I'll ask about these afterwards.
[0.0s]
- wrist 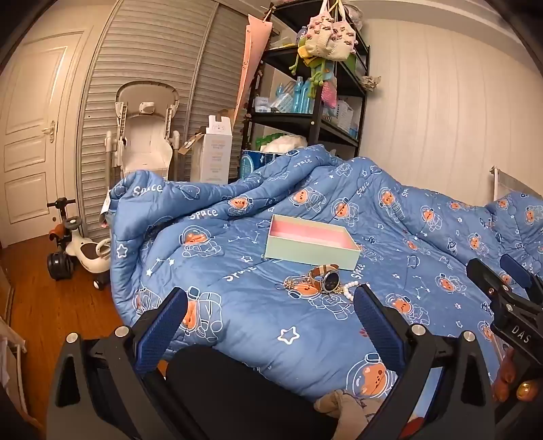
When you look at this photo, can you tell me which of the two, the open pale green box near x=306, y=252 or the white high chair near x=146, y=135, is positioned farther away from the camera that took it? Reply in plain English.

The white high chair is further away.

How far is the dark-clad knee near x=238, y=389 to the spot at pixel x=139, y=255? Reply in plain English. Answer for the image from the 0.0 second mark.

Approximately 0.343 m.

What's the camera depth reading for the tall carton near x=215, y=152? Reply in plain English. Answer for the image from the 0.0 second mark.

Depth: 0.767 m.

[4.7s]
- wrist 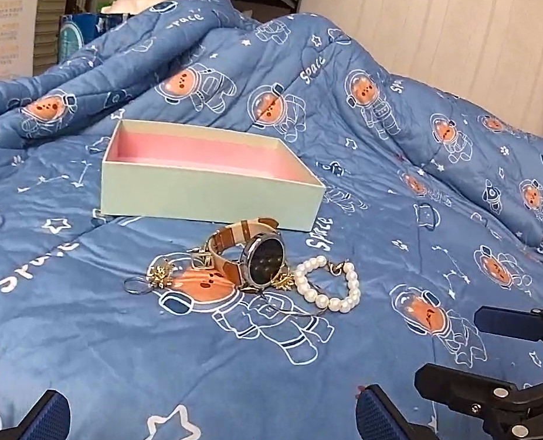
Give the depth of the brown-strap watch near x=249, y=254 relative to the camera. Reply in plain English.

Looks like 0.243 m.

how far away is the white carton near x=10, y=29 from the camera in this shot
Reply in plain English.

The camera is 0.475 m from the white carton near x=10, y=29.

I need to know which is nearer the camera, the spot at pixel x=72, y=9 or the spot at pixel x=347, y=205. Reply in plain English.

The nearer one is the spot at pixel x=347, y=205.

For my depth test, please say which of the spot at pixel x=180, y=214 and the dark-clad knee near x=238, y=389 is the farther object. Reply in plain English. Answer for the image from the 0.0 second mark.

Looks like the spot at pixel x=180, y=214.

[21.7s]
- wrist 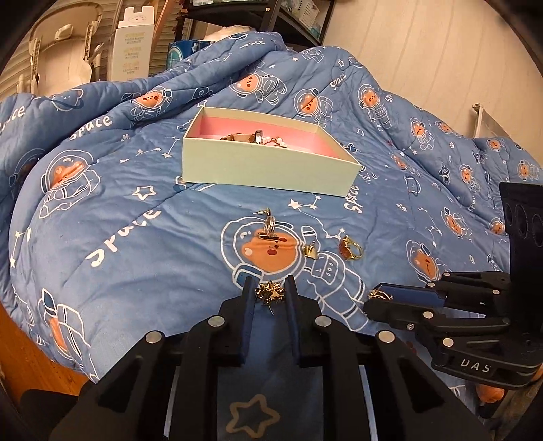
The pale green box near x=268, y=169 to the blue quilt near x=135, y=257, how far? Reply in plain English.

Best guess: 0.150 m.

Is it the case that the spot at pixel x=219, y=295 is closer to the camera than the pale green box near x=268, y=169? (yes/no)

yes

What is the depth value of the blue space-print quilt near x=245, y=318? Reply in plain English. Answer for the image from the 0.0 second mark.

About 0.258 m from the camera.

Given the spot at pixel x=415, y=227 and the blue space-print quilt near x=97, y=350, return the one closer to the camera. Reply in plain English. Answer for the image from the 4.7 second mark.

That would be the blue space-print quilt near x=97, y=350.

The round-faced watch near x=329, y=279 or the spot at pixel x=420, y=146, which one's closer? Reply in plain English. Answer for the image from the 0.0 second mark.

Looks like the round-faced watch near x=329, y=279.

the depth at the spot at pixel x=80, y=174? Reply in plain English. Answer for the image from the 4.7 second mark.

0.336 m from the camera.

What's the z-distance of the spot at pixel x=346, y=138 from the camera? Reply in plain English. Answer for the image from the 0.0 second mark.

Its depth is about 1.270 m.

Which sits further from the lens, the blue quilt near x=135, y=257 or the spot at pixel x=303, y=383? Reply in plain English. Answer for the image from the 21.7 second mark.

It's the blue quilt near x=135, y=257.

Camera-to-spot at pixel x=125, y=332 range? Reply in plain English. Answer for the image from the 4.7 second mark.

About 0.177 m from the camera.

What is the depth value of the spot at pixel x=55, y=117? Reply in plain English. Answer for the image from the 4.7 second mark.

That's 0.385 m.

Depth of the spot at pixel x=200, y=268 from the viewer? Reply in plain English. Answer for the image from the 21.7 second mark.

Its depth is about 0.129 m.

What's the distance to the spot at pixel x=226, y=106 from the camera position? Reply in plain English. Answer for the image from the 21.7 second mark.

It's about 0.354 m away.

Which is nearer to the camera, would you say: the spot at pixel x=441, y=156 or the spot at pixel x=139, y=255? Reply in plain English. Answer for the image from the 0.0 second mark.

That would be the spot at pixel x=139, y=255.

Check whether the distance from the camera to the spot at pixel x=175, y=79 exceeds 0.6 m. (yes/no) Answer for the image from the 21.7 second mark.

no

